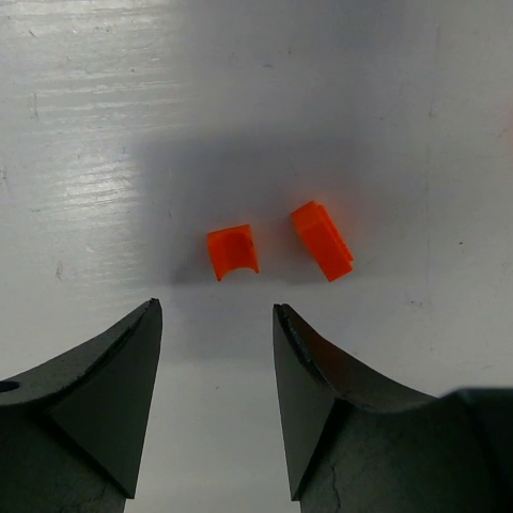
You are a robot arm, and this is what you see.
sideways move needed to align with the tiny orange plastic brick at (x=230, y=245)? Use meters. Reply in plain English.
Close to 0.005 m right.

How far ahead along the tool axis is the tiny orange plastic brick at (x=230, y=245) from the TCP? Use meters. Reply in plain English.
About 0.020 m, forward only.

